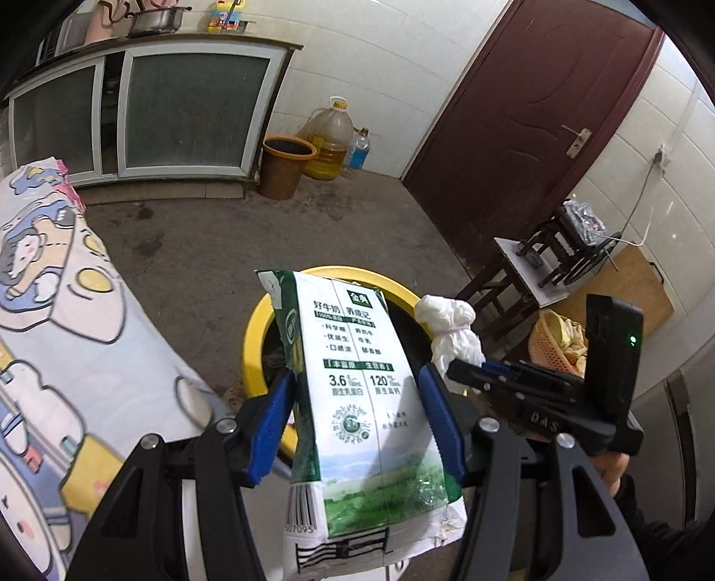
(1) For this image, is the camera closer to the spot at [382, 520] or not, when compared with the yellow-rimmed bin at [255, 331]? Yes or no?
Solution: Yes.
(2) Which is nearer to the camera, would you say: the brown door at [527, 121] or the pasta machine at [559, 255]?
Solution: The pasta machine.
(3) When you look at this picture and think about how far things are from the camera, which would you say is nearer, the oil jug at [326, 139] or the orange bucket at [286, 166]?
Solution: The orange bucket.
